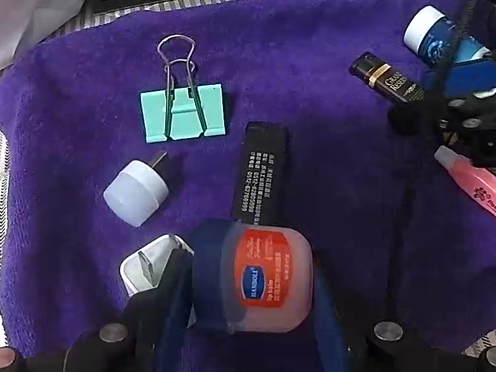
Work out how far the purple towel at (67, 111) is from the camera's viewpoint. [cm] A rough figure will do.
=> I'd estimate 18 centimeters.
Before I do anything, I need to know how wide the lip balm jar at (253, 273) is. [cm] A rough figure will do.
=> I'd say 3 centimeters.
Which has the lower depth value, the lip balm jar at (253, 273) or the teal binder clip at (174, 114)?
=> Should be the lip balm jar.
